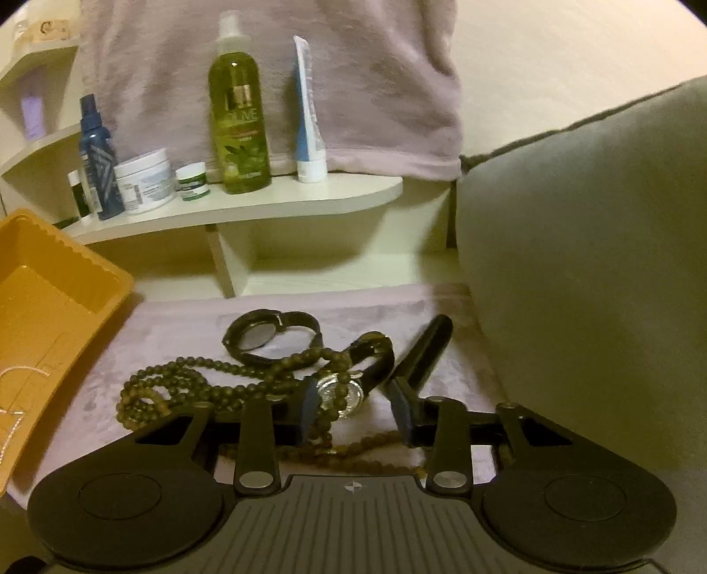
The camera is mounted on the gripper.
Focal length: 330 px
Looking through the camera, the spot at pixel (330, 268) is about 37.1 cm away.
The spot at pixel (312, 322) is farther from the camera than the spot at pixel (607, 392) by 13.5 cm.
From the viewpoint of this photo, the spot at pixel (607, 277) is 12.2 cm away.
